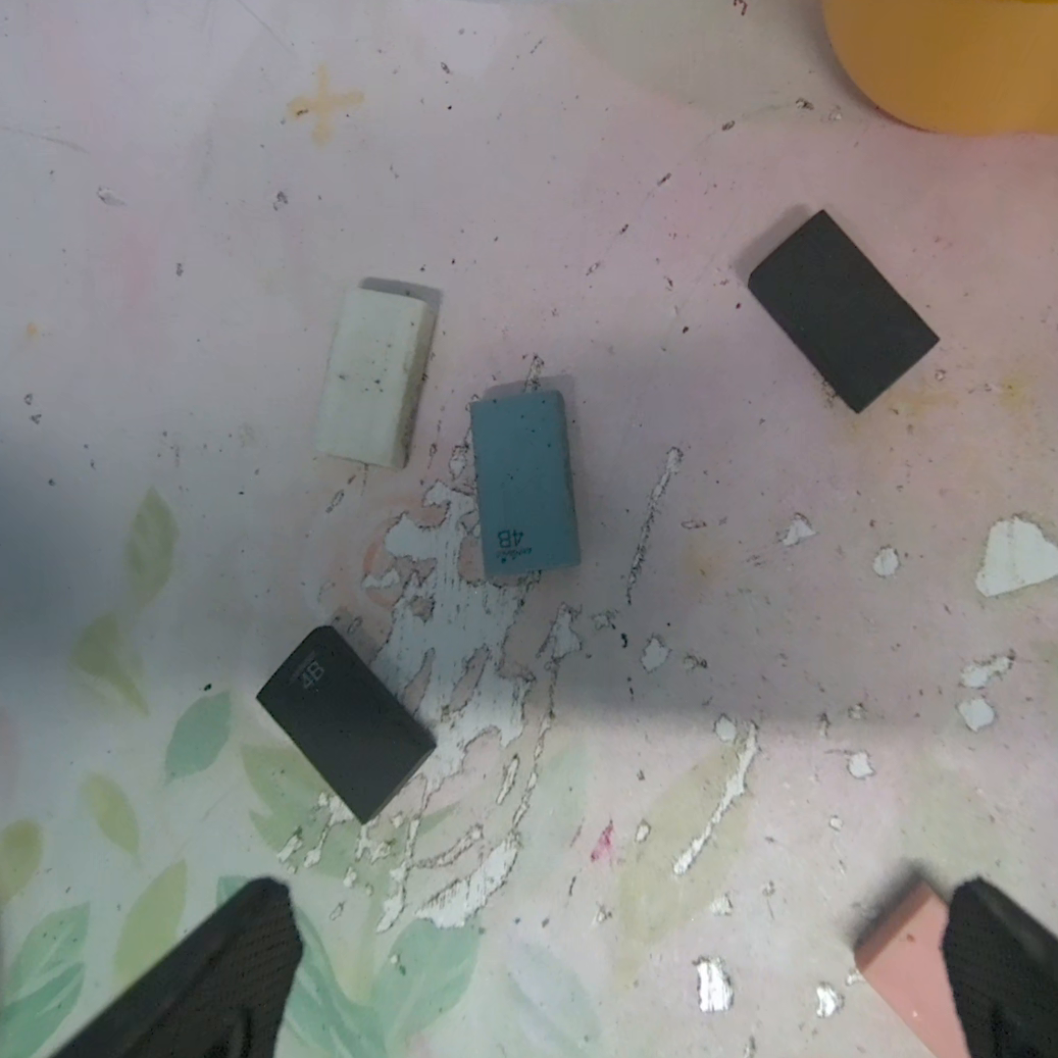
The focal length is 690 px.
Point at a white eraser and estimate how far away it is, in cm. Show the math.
Pixel: (380, 373)
Endpoints: (355, 461), (395, 282)
Apparent size = sqrt((395 - 355)**2 + (461 - 282)**2) = 183 px
Actual size ~ 4.7 cm
Distance = focal length * actual size / apparent size = 690 * 4.7 / 183 = 17.7 cm
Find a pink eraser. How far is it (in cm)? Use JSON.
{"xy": [901, 963], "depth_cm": 15.9}
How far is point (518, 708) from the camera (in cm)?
18.3
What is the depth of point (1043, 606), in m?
0.169
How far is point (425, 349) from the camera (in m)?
0.192
